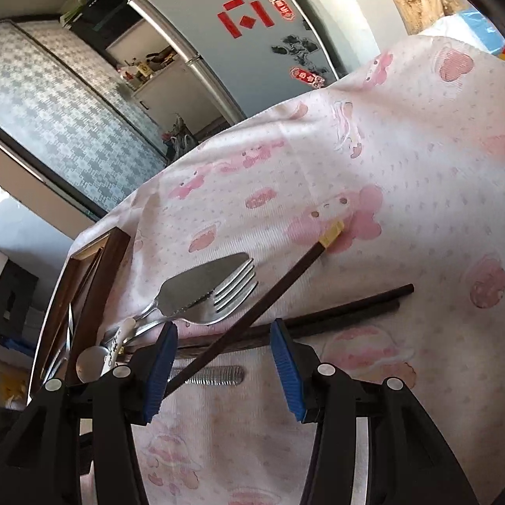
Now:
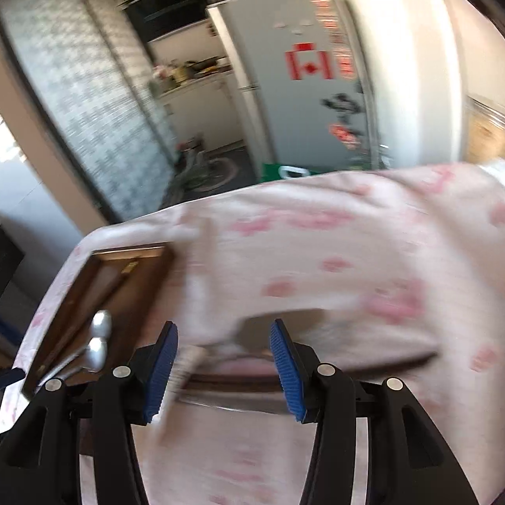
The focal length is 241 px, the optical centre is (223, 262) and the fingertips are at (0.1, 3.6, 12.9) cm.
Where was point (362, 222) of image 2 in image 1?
[296, 143]
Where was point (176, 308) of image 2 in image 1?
[124, 286]
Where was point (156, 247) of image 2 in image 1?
[108, 234]
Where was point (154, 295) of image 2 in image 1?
[113, 279]
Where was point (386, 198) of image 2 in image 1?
[321, 109]
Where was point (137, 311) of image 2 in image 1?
[95, 296]
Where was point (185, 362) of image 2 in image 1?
[119, 335]
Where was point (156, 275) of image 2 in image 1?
[108, 260]
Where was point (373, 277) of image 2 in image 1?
[303, 200]
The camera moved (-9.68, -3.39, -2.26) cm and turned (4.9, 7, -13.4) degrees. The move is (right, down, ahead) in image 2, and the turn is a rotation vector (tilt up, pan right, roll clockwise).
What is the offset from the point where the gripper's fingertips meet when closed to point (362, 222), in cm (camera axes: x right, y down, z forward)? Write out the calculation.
Same point in image 1: (296, 143)
Lens distortion: too large to triangulate
Depth by eye ≈ 24.9 cm
Right of the camera ≈ 16.5 cm
Down from the camera ≈ -4.7 cm
Offset = (right, down, depth) - fingertips = (16.5, -4.7, 24.9) - (0.1, 3.6, 12.9) = (16.4, -8.3, 12.0) cm
Is that point where the fingertips would close? no
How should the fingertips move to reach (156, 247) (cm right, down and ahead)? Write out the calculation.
Same point in image 1: (108, 234)
Lens distortion: too large to triangulate
Depth by eye ≈ 31.4 cm
Right of the camera ≈ -9.0 cm
Down from the camera ≈ -2.0 cm
Offset = (right, down, depth) - fingertips = (-9.0, -2.0, 31.4) - (0.1, 3.6, 12.9) = (-9.1, -5.6, 18.5) cm
Is that point where the fingertips would close? no
